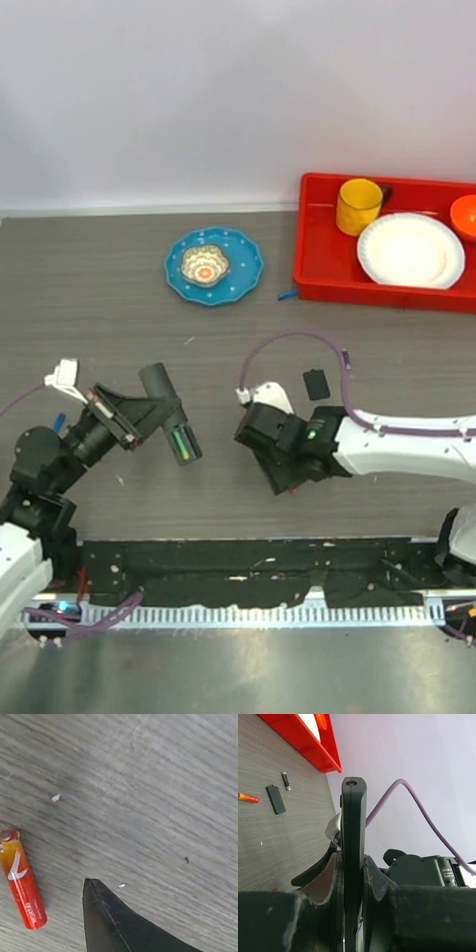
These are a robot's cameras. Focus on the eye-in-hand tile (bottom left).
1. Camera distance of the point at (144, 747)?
That's 14.8 cm.
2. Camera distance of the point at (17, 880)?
That's 15.1 cm.
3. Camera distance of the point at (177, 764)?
That's 15.3 cm.
